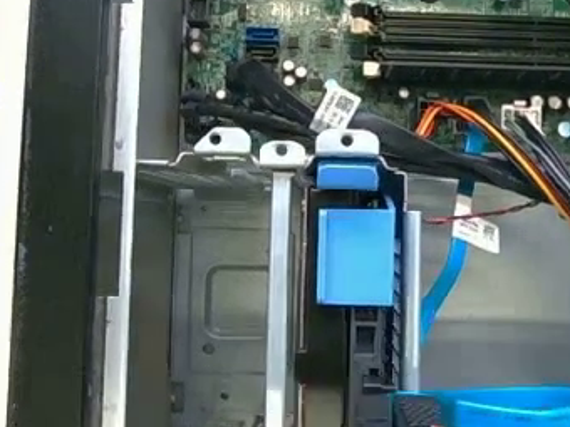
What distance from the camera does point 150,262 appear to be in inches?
11.46

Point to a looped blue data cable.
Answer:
(522,404)

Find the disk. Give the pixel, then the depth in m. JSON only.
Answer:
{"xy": [354, 253], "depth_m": 0.181}

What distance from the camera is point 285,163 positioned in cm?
18.1

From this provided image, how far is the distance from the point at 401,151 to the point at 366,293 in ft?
0.302

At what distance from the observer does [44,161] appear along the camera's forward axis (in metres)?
0.170

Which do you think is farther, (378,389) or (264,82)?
(264,82)

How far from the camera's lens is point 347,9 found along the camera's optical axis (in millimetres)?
322

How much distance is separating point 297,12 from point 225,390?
0.623 feet

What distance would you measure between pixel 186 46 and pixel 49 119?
163mm

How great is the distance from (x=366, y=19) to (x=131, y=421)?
0.652 feet

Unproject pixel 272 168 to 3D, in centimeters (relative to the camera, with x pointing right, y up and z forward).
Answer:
(-0.3, 1.3, 18.4)

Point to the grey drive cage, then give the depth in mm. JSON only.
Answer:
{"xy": [279, 324], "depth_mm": 185}

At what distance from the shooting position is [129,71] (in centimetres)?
17.6

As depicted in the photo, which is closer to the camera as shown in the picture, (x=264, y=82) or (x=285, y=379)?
(x=285, y=379)

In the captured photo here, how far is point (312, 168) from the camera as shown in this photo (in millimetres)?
185

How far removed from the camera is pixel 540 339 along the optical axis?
332mm

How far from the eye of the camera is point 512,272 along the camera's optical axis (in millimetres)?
334

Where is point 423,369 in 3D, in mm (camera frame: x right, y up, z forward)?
(70, -79, 335)

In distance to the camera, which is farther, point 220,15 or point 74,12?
point 220,15
